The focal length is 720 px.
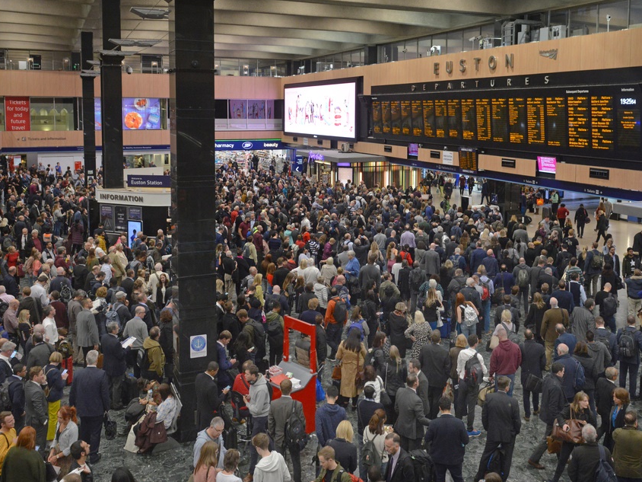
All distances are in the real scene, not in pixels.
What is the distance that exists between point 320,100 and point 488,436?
27.9 m

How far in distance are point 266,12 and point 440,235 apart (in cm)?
1147

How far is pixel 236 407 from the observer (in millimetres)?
9370

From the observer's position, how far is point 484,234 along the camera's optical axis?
1615 centimetres

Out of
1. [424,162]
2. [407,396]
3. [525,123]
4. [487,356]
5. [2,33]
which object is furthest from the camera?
[2,33]

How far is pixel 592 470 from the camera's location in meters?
6.74

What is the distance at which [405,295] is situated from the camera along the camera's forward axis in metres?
14.7

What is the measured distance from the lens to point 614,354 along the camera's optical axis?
1083 cm

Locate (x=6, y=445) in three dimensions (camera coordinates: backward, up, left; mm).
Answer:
(-7336, -2044, 3136)

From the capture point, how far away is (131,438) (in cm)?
918

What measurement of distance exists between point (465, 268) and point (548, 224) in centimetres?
618

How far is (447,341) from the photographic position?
43.3 ft

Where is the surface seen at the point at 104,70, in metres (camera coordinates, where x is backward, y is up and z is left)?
(-21.47, 5.04, 6.39)

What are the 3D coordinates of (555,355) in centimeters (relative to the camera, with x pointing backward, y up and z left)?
(-1100, -178, -366)

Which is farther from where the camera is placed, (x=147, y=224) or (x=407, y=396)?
(x=147, y=224)

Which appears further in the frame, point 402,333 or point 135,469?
point 402,333

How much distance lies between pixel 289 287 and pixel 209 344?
388 cm

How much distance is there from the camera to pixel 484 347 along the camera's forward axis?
42.5 ft

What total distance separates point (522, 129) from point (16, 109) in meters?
29.3

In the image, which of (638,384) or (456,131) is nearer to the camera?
(638,384)

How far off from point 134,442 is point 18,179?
26.0m

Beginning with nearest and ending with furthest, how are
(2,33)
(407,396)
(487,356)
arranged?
1. (407,396)
2. (487,356)
3. (2,33)

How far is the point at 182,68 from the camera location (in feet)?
31.9
